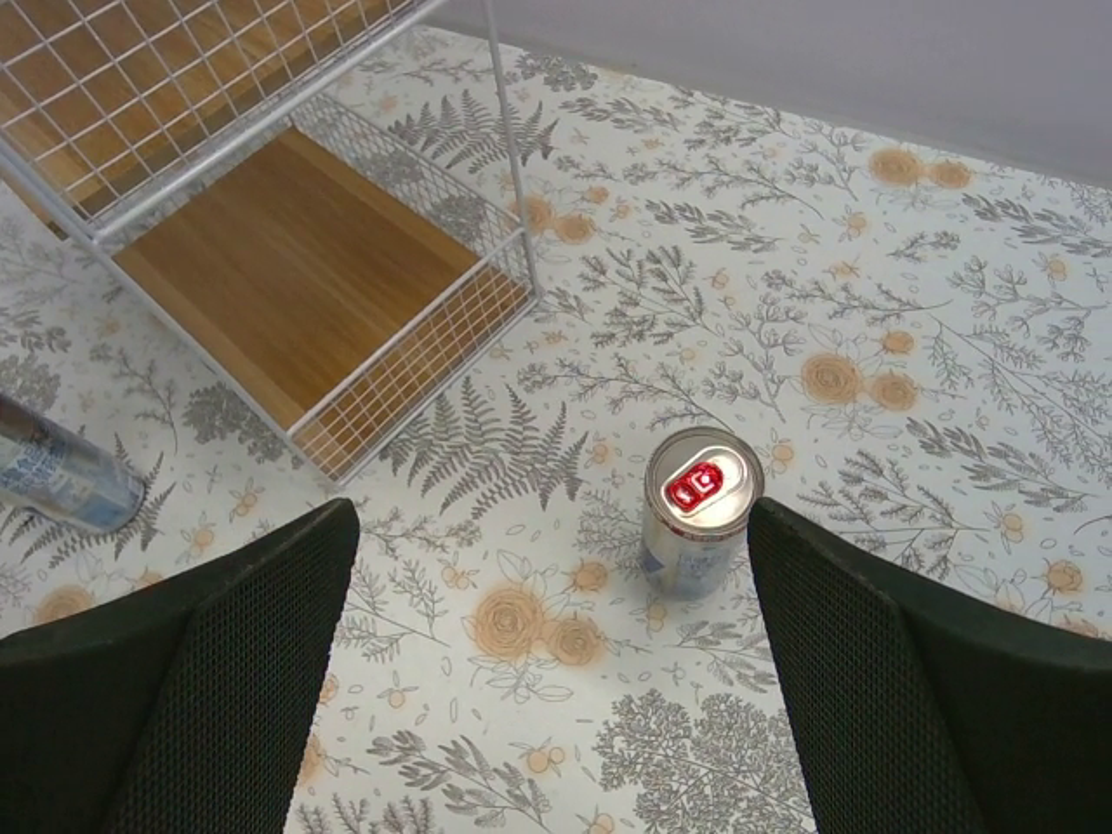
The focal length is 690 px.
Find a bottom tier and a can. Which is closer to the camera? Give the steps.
Bottom tier: pixel (337, 304), depth ≈ 50.5 cm
Can: pixel (56, 473), depth ≈ 39.2 cm
Comparison: 39.2 < 50.5
Answer: can
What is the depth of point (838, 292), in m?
0.486
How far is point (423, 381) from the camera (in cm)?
47.0
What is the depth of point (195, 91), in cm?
24.2
